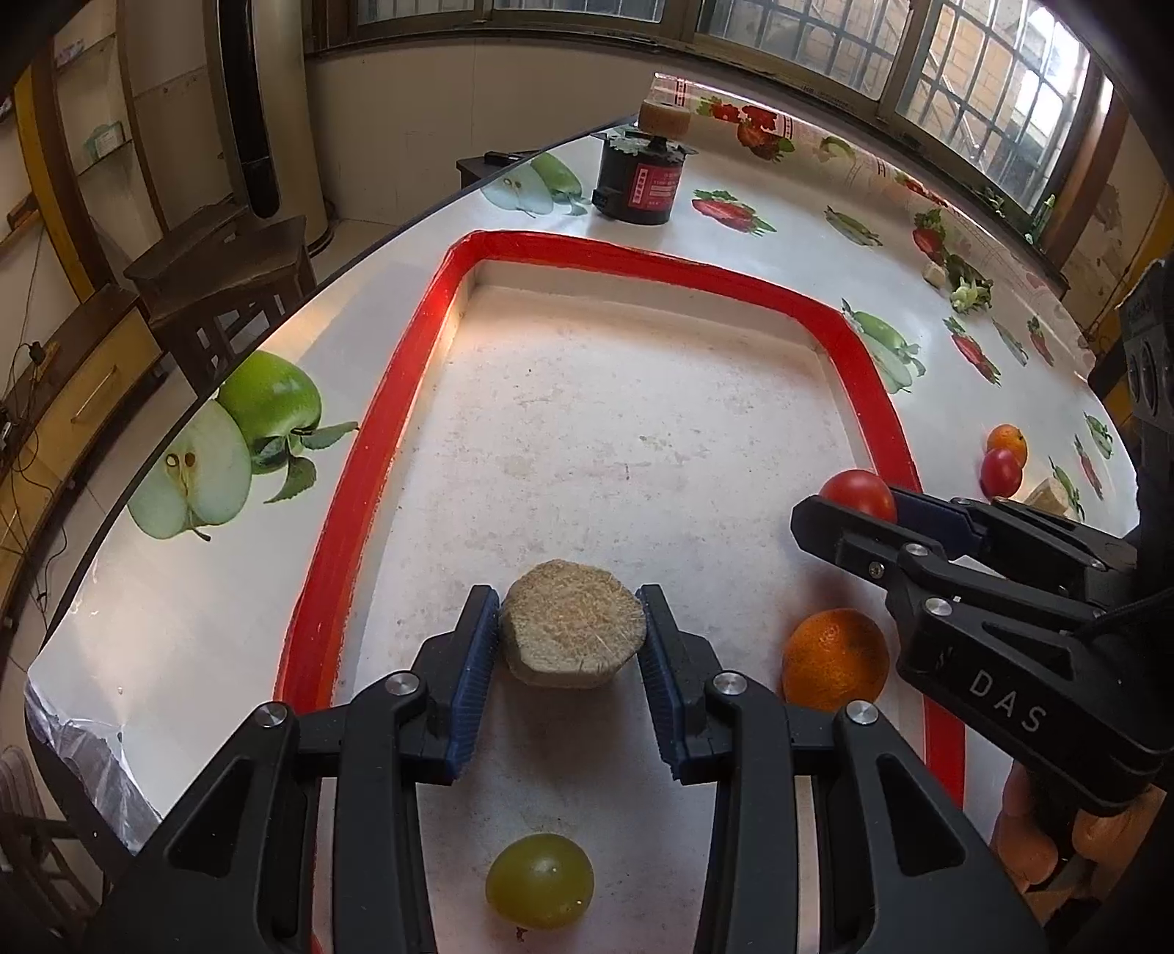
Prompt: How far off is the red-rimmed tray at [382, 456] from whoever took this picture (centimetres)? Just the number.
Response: 13

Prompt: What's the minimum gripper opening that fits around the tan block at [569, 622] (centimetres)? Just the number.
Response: 3

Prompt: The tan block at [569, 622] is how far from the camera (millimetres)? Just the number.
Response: 102

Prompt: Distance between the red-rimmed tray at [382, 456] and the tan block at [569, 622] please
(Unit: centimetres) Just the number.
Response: 8

